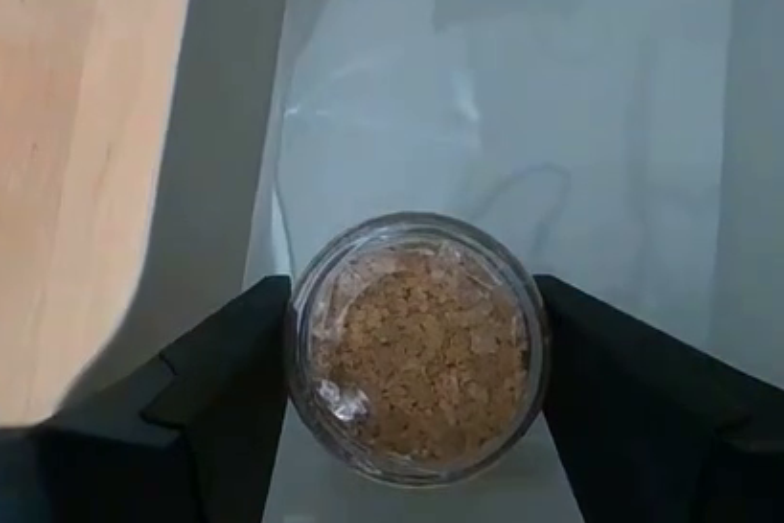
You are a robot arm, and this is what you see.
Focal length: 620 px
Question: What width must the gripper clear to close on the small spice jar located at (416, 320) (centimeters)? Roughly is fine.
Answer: 4

